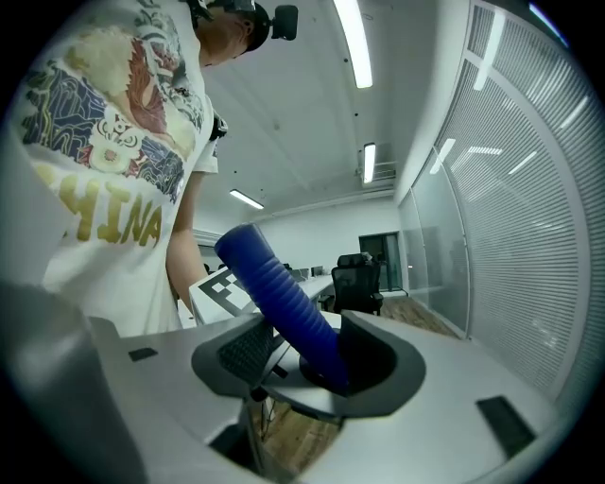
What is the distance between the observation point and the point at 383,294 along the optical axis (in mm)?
3852

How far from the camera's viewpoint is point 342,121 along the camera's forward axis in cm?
227.5

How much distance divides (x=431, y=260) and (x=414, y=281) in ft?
3.798

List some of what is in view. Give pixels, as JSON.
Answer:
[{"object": "handle", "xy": [283, 303]}]

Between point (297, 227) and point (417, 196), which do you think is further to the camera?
point (297, 227)

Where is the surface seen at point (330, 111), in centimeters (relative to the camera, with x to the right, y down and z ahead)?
(46.3, -238.7, 205.2)

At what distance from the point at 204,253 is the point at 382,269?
18.590 feet

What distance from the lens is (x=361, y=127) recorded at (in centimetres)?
245.2

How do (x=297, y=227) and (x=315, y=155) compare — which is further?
(x=297, y=227)

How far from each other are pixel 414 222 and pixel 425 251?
2.377 feet

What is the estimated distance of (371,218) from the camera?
4.119 metres

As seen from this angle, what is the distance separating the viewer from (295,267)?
15.581ft

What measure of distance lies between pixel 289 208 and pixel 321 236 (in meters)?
1.489

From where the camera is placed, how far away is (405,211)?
3083 mm

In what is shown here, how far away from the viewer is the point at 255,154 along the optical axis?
9.487ft

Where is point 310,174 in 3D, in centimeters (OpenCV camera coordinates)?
(15.8, -193.7, 389.1)

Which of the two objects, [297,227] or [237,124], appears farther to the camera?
[297,227]

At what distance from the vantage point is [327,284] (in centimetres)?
225.6
